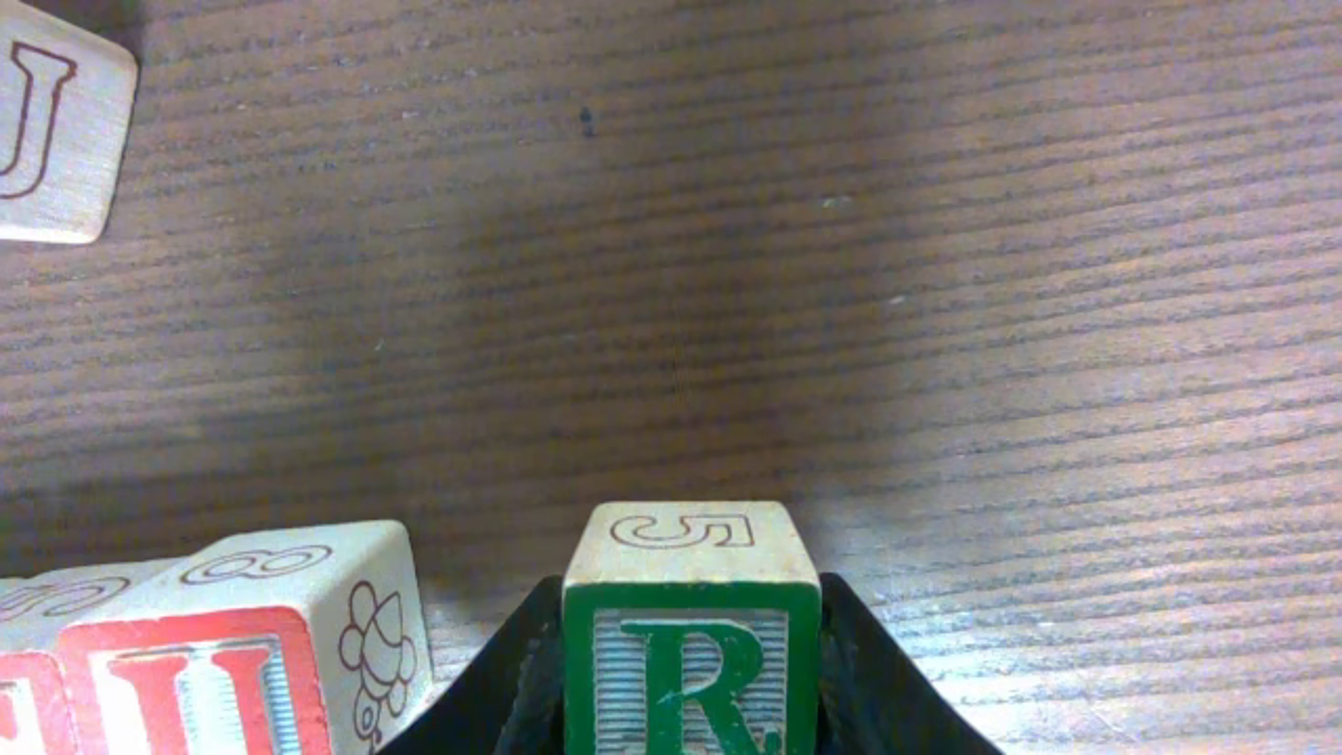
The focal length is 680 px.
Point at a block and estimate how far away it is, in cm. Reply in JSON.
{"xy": [693, 584], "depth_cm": 7.5}
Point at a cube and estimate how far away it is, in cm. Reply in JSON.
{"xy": [68, 72], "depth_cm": 8.9}
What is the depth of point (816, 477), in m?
0.107
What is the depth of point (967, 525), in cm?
10.8
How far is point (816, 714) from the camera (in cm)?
6.3
